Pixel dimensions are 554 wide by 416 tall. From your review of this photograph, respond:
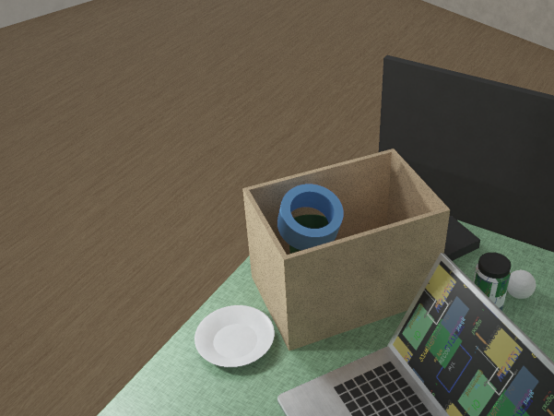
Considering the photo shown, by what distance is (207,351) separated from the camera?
1195 mm

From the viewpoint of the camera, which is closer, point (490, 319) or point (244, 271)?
point (490, 319)

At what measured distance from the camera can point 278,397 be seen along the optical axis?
1.11 meters

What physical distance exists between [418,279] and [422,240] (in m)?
0.09

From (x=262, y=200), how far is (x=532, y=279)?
1.697 feet

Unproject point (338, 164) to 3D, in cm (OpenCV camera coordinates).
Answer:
(11.3, -8.0, 125.3)

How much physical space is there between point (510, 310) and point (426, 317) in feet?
0.75

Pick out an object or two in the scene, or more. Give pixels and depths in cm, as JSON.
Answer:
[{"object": "ball", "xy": [521, 284], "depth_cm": 123.4}, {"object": "plate", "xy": [234, 336], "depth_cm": 123.0}, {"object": "jar", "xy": [493, 277], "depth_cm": 116.5}]

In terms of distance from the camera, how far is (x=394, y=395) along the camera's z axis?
3.619 feet

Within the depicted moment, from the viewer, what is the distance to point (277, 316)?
122.3 centimetres

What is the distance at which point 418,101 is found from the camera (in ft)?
5.63

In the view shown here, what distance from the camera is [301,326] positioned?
1176 millimetres

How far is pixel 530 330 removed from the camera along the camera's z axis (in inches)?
47.52

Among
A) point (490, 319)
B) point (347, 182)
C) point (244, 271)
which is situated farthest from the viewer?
point (244, 271)

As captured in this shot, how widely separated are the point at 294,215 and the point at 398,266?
0.737ft

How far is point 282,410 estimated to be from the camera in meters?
1.11

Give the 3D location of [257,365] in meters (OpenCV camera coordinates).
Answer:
(-0.033, 0.272, 1.181)
